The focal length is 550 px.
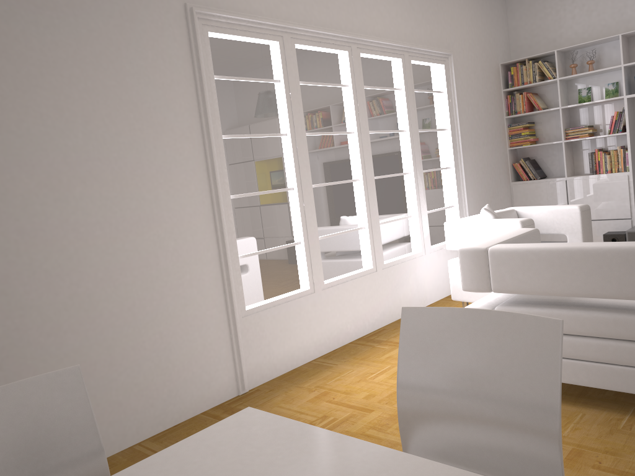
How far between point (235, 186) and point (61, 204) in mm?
1188

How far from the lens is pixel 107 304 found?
9.81 ft

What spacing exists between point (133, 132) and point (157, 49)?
0.55 metres

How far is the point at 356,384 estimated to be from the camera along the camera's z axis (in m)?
3.56

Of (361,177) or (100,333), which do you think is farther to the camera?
(361,177)

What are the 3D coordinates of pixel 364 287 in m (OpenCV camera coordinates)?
(0.40, 0.51, 4.65)

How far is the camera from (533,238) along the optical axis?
3.56 metres

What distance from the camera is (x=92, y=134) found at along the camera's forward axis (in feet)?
9.70

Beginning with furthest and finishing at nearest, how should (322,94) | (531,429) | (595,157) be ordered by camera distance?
1. (595,157)
2. (322,94)
3. (531,429)

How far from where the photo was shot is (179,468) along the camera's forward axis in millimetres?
1264

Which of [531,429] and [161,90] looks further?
[161,90]

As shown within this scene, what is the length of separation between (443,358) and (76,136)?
7.42 feet

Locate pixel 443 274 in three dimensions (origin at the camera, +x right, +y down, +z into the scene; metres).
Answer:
(1.28, 0.49, 5.59)

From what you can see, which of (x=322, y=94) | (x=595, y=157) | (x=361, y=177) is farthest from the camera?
(x=595, y=157)

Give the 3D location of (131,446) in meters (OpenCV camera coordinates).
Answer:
(-1.04, 1.22, 3.06)

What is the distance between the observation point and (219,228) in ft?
11.6

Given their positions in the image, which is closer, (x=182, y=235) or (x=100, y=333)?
(x=100, y=333)

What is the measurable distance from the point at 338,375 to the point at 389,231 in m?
1.68

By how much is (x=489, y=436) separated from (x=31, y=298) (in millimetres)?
2247

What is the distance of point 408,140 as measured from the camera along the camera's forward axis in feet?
17.2

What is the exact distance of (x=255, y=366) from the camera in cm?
374

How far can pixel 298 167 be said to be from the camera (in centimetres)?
411

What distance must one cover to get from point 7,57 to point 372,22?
311 cm
